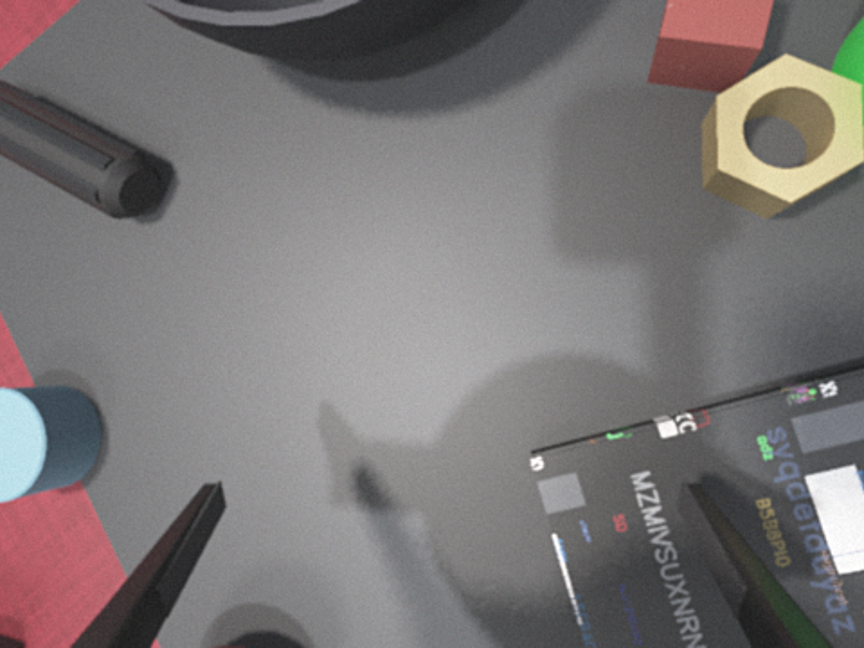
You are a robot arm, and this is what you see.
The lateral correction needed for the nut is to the right.
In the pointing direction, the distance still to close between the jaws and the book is 9 mm.
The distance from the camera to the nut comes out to 143 mm.
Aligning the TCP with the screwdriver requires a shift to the left.
